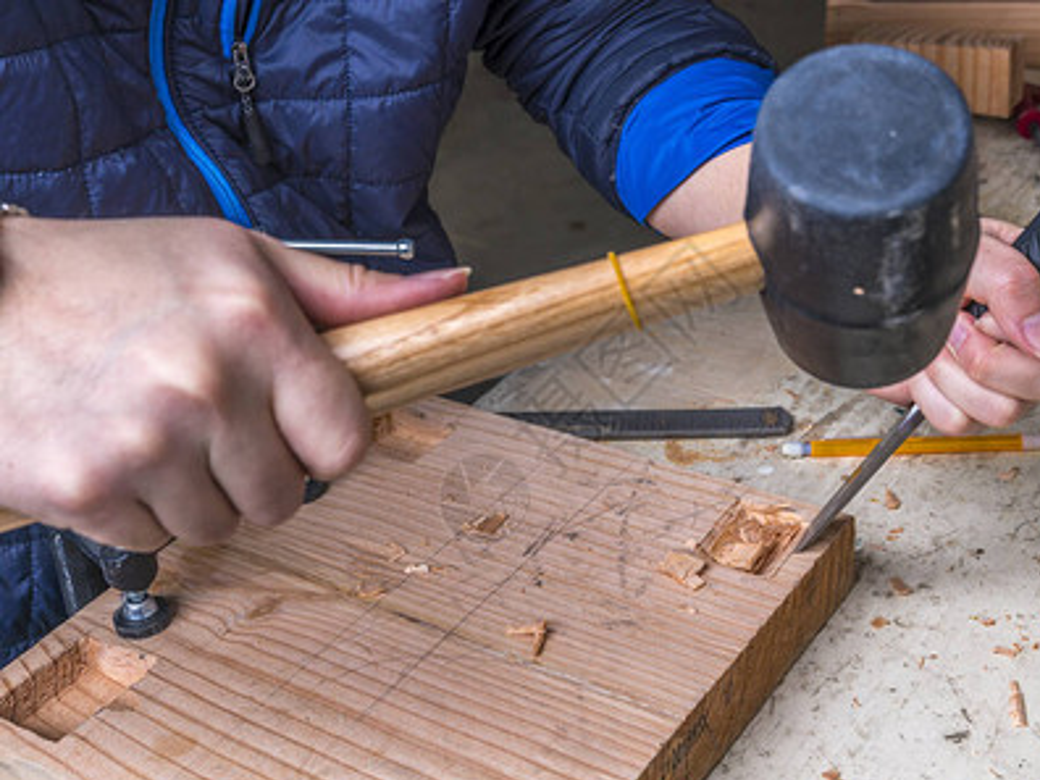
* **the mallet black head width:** 80 mm
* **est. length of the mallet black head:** 119 mm
